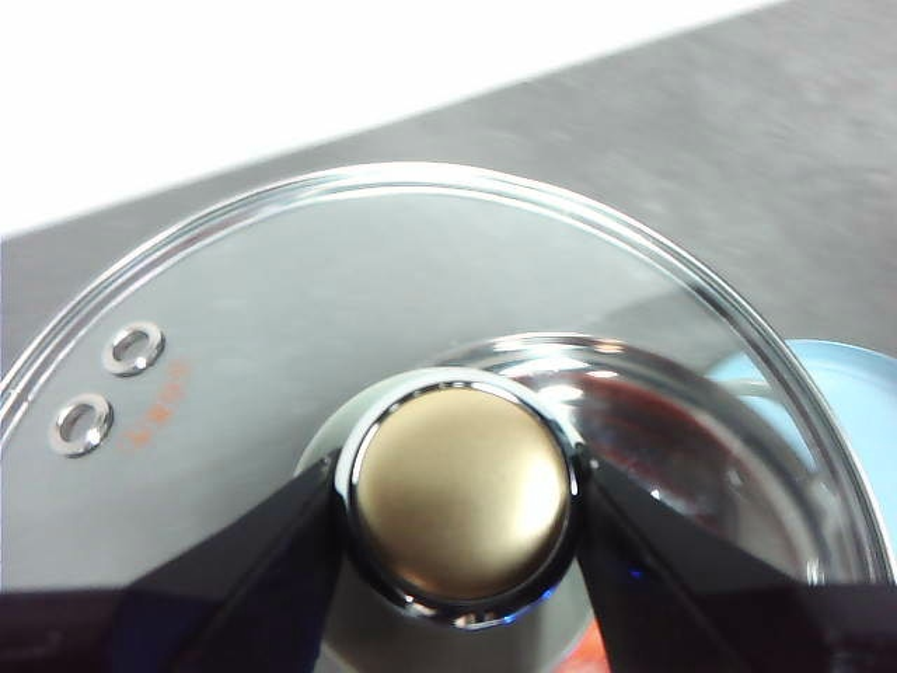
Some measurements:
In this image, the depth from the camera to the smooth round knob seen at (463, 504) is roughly 4 in.
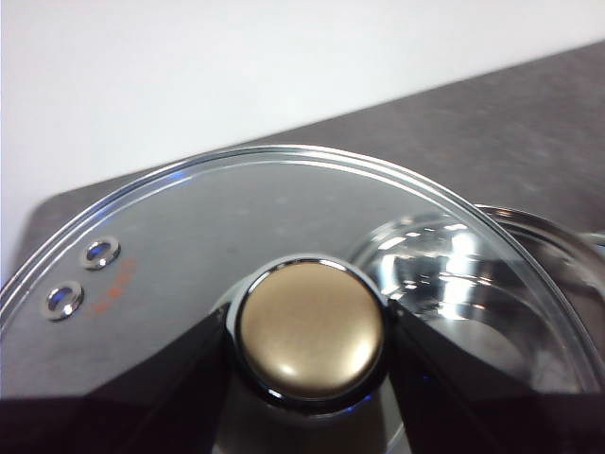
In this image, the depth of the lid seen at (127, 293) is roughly 7 in.
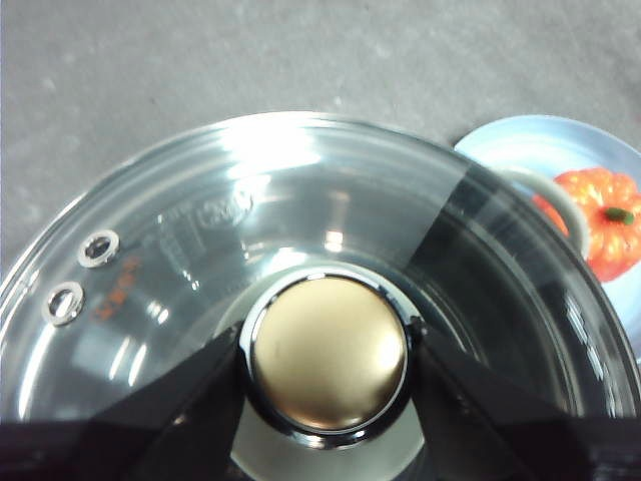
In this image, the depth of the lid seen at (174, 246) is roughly 9 in.
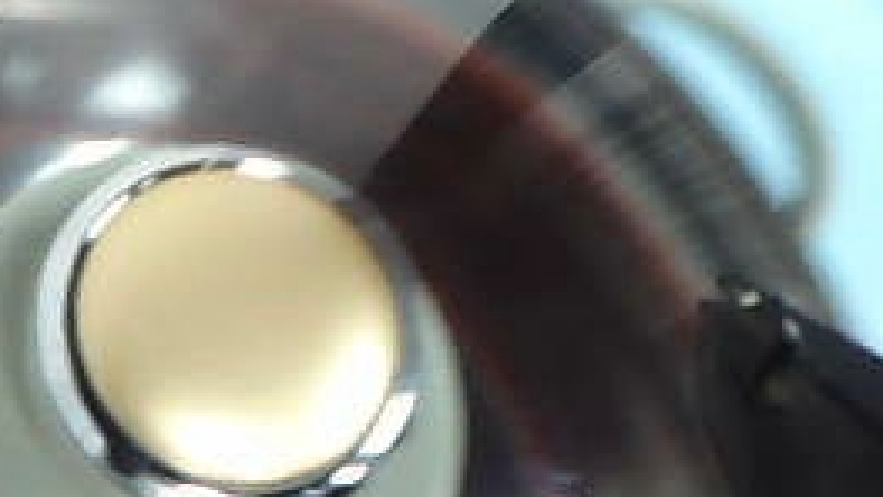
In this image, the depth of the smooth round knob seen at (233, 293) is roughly 7 in.
